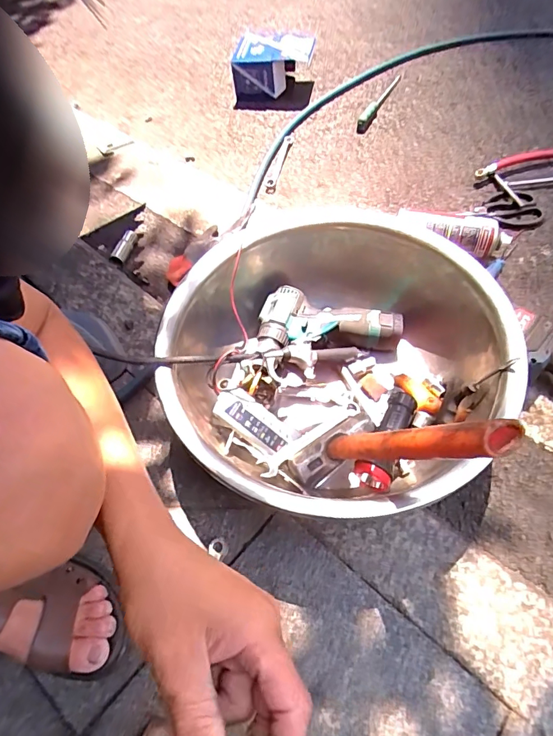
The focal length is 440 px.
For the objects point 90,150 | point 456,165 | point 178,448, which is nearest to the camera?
point 178,448

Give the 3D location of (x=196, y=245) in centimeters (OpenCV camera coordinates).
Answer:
(-14.2, -21.8, 78.7)

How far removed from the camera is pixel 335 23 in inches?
52.97

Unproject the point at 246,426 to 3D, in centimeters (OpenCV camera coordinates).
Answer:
(-3.7, 7.3, 55.2)

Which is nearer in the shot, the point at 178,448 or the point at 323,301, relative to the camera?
the point at 178,448

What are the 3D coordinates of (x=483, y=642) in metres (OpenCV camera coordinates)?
(0.217, 0.288, 0.464)

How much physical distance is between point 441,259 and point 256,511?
1.325ft

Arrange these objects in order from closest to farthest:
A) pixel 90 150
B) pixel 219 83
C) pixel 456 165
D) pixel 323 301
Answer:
pixel 323 301, pixel 456 165, pixel 90 150, pixel 219 83

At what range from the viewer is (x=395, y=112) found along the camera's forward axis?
101.0 centimetres

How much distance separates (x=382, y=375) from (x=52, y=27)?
1.630 meters

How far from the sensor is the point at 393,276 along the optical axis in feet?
2.119

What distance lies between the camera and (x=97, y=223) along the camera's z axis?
872 millimetres

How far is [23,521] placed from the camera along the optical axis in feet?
0.518

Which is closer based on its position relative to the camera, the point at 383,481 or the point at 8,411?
the point at 8,411

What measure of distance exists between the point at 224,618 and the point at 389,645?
324mm

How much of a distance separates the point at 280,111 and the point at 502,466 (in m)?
0.921

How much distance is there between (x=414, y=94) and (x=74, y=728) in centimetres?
136.6

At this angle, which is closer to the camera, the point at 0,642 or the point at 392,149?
the point at 0,642

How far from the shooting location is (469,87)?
106.8cm

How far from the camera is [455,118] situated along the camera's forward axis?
97.6cm

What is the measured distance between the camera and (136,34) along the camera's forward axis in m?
1.378

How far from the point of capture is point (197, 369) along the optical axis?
2.001 ft

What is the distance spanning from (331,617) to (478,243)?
59.7cm
